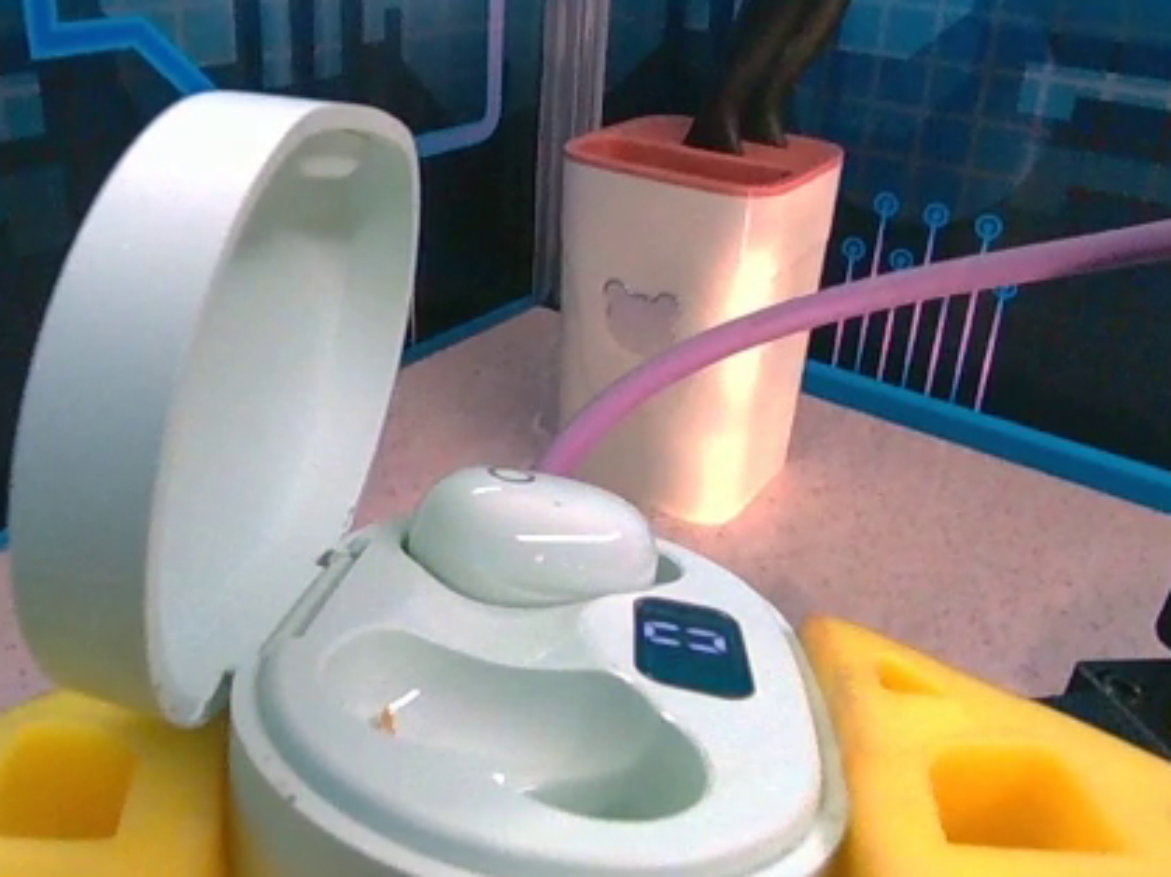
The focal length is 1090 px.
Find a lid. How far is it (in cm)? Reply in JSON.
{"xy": [228, 407], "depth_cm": 8.1}
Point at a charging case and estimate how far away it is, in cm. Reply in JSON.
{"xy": [477, 785], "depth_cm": 5.7}
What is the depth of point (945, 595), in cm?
57.0
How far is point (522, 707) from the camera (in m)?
0.071
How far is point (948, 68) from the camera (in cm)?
73.6
